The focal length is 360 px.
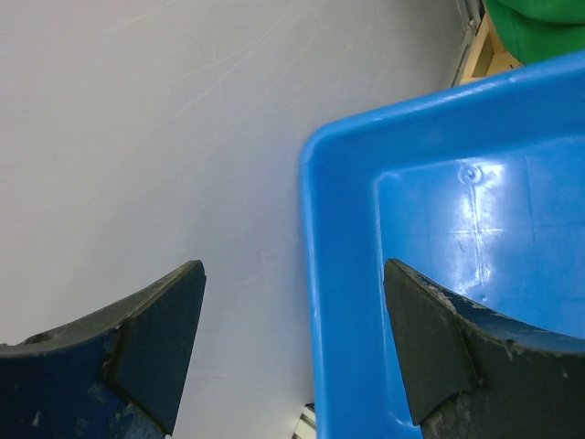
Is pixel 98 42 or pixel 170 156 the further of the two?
pixel 170 156

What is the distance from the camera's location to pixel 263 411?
44.7 cm

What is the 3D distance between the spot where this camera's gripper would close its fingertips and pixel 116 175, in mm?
179

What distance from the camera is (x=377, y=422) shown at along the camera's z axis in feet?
1.375

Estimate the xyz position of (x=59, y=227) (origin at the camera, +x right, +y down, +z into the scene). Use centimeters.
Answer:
(-16.2, 0.6, 24.0)

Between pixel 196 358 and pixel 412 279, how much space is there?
295mm

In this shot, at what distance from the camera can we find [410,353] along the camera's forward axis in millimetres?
113

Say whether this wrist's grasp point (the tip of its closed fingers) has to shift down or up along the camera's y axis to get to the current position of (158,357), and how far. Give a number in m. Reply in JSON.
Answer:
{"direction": "down", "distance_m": 0.019}

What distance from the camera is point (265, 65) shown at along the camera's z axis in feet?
1.106

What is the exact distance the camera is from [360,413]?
0.402 m

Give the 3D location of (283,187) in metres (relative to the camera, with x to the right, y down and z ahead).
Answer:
(-0.015, -0.035, 0.390)

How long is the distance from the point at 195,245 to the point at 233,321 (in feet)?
0.339

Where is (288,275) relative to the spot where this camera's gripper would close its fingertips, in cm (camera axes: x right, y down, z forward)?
(-0.9, 4.9, 27.7)

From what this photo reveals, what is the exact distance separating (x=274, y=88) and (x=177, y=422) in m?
0.342

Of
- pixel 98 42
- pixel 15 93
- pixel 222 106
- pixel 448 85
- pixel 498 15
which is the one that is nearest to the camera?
pixel 15 93

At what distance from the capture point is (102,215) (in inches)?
10.20

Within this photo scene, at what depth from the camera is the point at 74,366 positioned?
2.41 inches

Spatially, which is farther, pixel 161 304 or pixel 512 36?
pixel 512 36

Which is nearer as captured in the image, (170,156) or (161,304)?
(161,304)

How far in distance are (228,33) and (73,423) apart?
308 millimetres

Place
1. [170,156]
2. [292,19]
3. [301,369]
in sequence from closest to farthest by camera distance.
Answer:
[170,156]
[292,19]
[301,369]

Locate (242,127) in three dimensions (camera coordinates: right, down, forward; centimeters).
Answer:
(-5.2, -8.5, 33.4)

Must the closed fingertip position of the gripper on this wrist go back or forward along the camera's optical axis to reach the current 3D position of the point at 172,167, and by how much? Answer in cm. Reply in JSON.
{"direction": "forward", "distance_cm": 14.1}

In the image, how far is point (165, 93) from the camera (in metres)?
0.274

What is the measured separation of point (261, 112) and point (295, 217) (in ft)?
0.415

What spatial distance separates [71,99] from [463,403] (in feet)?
0.876

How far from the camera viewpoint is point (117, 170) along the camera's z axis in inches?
10.24
